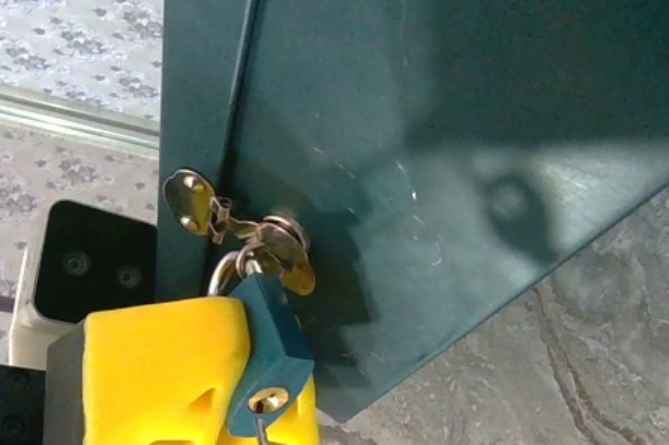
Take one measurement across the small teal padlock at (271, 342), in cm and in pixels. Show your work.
Real span ~ 3.0 cm
Edges: (269, 425), (273, 275)
Span in the image = sqrt((273 - 269)**2 + (425 - 275)**2) = 150 px
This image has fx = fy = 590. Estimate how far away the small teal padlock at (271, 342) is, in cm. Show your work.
Depth = focal length * real span / span in the image = 590 * 3.0 / 150 = 11.8 cm
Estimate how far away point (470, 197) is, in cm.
8.7
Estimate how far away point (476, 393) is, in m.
0.23
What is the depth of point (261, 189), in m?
0.12
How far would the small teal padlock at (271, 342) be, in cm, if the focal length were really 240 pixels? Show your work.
Depth = focal length * real span / span in the image = 240 * 3.0 / 150 = 4.8 cm
